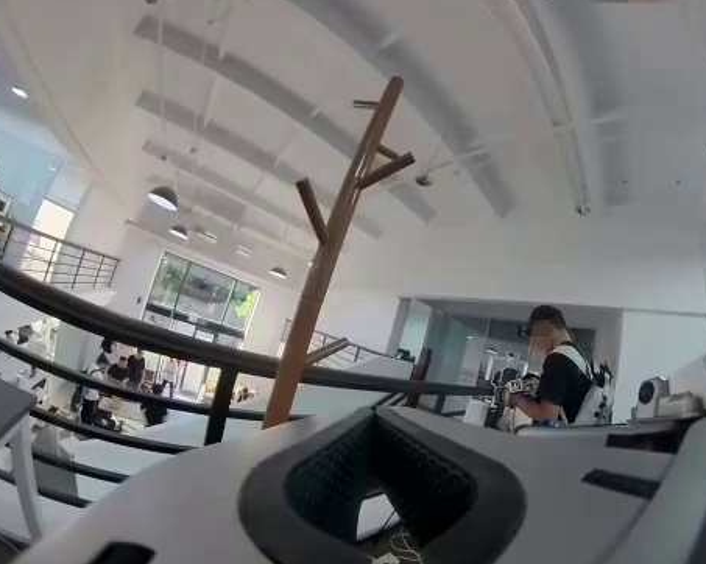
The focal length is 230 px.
Prompt: I need to know which of the spot at pixel (522, 106) and the spot at pixel (473, 377) is farther from the camera.
Response: the spot at pixel (473, 377)

Prompt: So how far away from us is the spot at pixel (463, 356) in this picture, in centimetres?
Response: 487 centimeters

Prompt: As seen in the photo, which lies farther from the camera: the spot at pixel (245, 250) or the spot at pixel (203, 186)?
Response: the spot at pixel (245, 250)

Prompt: Say the depth of the spot at pixel (300, 155). Report lengths in centimetres.
Response: 369 centimeters

Prompt: Depth reading at the spot at pixel (482, 354), in centimetres?
Response: 458 centimeters

